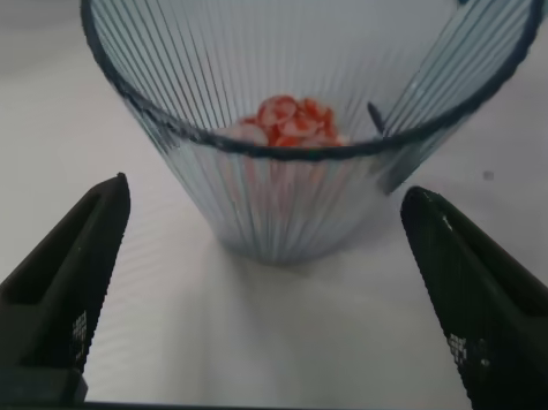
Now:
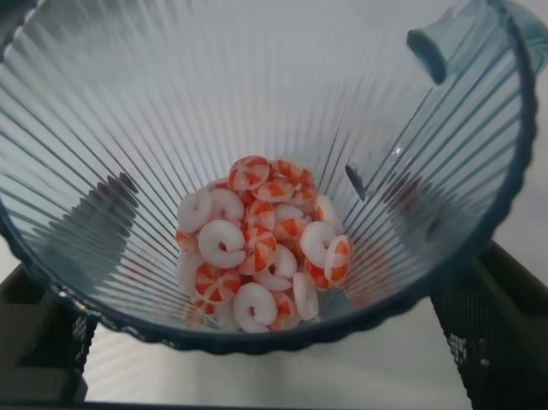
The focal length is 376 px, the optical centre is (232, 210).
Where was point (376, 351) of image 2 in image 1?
[380, 279]
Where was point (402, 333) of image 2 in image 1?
[404, 265]
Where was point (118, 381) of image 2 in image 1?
[145, 289]
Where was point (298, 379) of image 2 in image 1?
[307, 297]
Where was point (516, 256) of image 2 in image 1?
[516, 206]
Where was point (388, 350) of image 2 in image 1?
[390, 279]
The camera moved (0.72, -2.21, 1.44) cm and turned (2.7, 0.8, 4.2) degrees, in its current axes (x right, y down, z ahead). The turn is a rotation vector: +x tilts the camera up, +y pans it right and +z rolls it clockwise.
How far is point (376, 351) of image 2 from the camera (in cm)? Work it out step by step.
Same point in image 1: (380, 279)
Lens distortion: small
With the camera's turn undone = (380, 279) rotated by (-2.7, -0.8, -4.2) degrees = (381, 286)
Disparity in y = 286 − 351 = -65 px
Pixels from centre = 286 − 210 = 76 px
Depth = (focal length × move down − pixels from centre × move ahead) / disparity = (376 × (-2.21) − 76 × 1.44) / (-65) = (-830.96 − 109.44) / (-65) = -940.4 / (-65) = 14.5 cm
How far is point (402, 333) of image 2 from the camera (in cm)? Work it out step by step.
Same point in image 1: (404, 265)
Lens distortion: small
With the camera's turn undone = (404, 265) rotated by (-2.7, -0.8, -4.2) degrees = (403, 270)
Disparity in y = 270 − 333 = -63 px
Pixels from centre = 270 − 210 = 60 px
Depth = (focal length × move down − pixels from centre × move ahead) / disparity = (376 × (-2.21) − 60 × 1.44) / (-63) = (-830.96 − 86.4) / (-63) = -917.36 / (-63) = 14.6 cm
